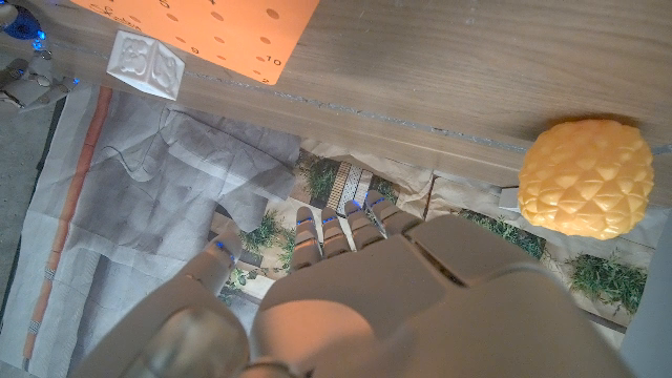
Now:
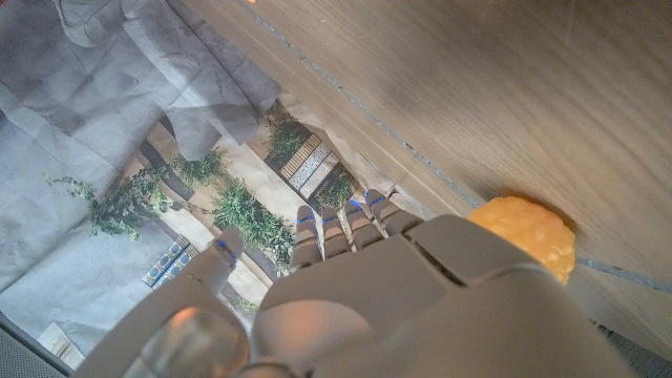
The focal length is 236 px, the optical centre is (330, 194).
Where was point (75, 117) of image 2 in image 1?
[155, 237]
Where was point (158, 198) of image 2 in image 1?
[236, 275]
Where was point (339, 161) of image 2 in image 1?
[373, 174]
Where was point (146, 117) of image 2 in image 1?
[205, 212]
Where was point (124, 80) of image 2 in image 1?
[181, 191]
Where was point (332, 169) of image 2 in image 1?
[370, 184]
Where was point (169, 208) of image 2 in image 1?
[247, 279]
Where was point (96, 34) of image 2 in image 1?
[151, 167]
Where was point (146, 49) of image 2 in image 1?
[189, 160]
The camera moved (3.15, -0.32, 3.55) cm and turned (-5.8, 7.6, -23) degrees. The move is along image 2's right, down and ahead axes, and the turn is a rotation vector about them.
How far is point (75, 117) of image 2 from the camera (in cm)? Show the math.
In image 1: (155, 237)
Lens distortion: small
Corrected for the turn = (155, 237) rotated by (5.8, -7.6, 23) degrees = (103, 130)
Shift in x = 103 - 75 = 28 px
Pixels from centre = 103 - 330 = -227 px
Depth = (focal length * move right - pixels from centre * move ahead) / shift = (236 * 3.15 - (-227) * 3.55) / 28 = (743.4 - (-805.85)) / 28 = 1549.25 / 28 = 55.3 cm
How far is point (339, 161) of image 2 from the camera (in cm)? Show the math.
In image 1: (373, 174)
Lens distortion: small
Corrected for the turn = (373, 174) rotated by (5.8, -7.6, 23) degrees = (351, 163)
Shift in x = 351 - 339 = 12 px
Pixels from centre = 351 - 330 = 21 px
Depth = (focal length * move right - pixels from centre * move ahead) / shift = (236 * 3.15 - 21 * 3.55) / 12 = (743.4 - 74.55) / 12 = 668.85 / 12 = 55.7 cm
